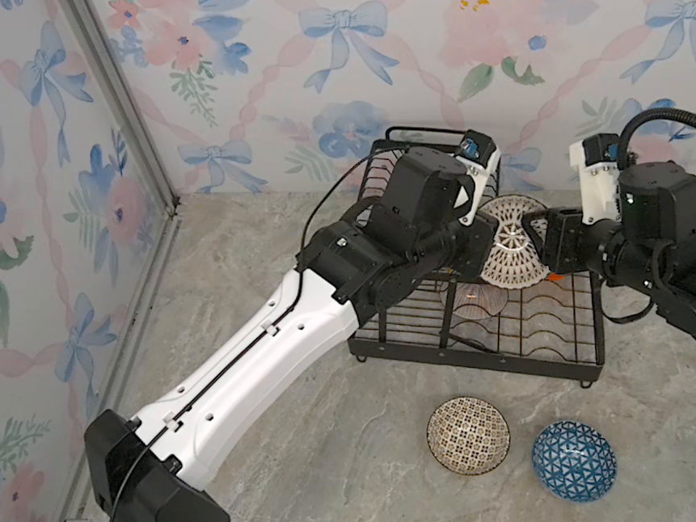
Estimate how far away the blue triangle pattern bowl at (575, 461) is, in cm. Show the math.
Edge pixels: (548, 488), (602, 434)
Physical size ~ 11.0 cm
Size in pixels = sqrt((602 - 548)**2 + (488 - 434)**2) = 76 px
Focal length ~ 600 px
Distance from the camera = focal length * physical size / size in pixels = 600 * 11.0 / 76 = 86.8 cm
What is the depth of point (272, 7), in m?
0.961
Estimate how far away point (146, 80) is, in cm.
104.7
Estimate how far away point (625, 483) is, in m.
0.874
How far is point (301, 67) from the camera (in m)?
1.038
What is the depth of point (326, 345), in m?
0.499
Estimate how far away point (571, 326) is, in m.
1.024
